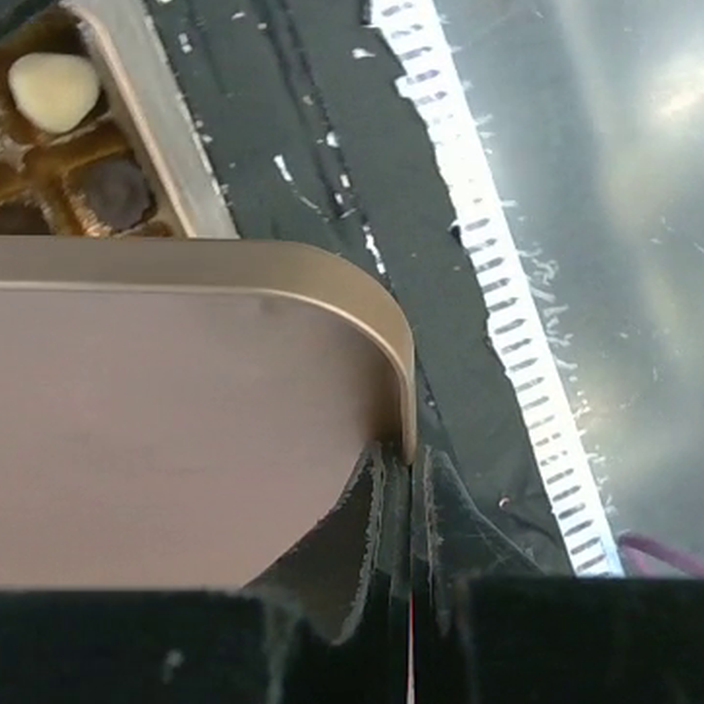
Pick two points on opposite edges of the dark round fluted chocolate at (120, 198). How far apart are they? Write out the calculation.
True span ≈ 3.0 cm
Opposite edges: (101, 159), (133, 224)
Apparent span = √((133 − 101)² + (224 − 159)²) = 72 px
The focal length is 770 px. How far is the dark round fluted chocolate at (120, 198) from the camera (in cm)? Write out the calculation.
Distance = focal length × true span ÷ apparent span = 770 × 3.0 ÷ 72 = 32.1 cm
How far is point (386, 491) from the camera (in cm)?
11.6
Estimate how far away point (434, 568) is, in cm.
8.5
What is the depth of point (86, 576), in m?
0.186
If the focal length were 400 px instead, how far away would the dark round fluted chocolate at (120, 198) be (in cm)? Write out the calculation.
Distance = focal length × true span ÷ apparent span = 400 × 3.0 ÷ 72 = 16.7 cm
